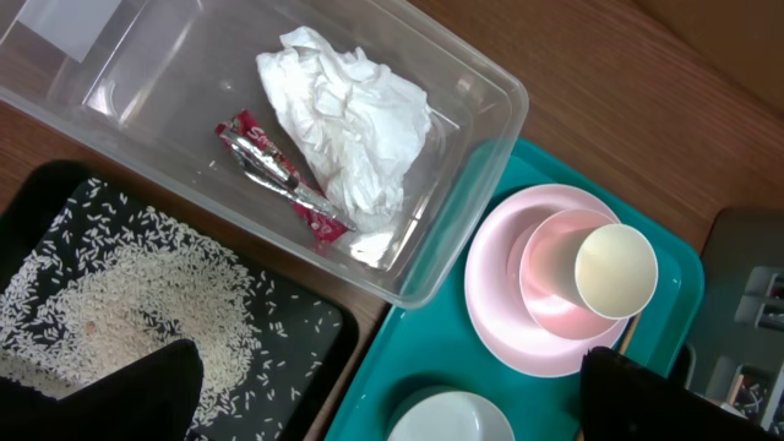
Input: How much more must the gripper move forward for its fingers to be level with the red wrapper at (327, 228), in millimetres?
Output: 235
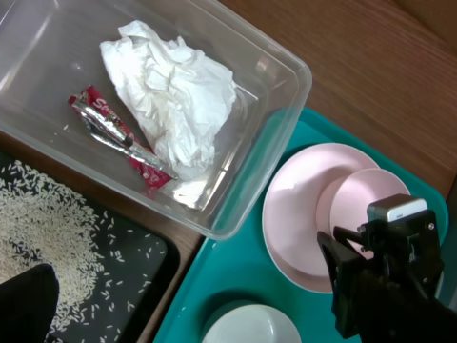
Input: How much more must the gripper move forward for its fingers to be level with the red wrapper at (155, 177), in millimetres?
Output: 233
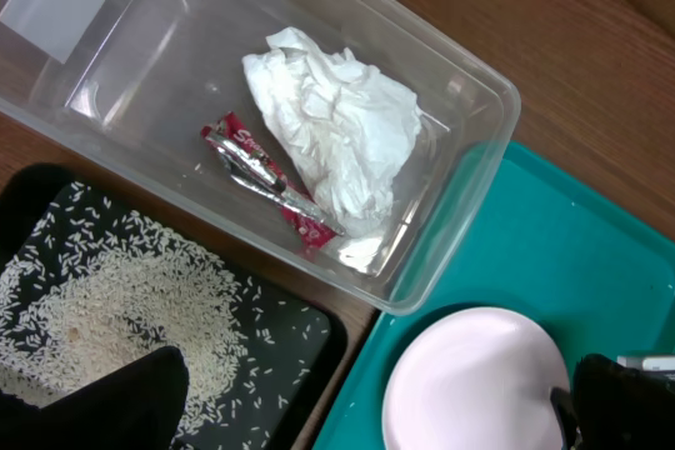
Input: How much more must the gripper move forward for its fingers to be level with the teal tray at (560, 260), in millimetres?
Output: 281
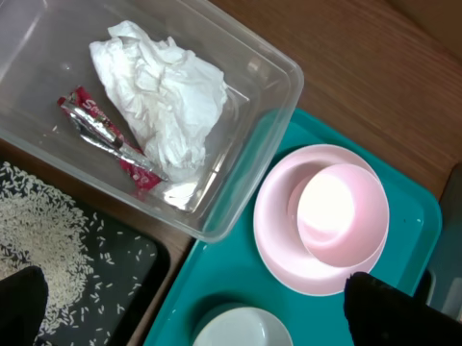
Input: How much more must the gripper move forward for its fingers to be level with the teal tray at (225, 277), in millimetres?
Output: 213
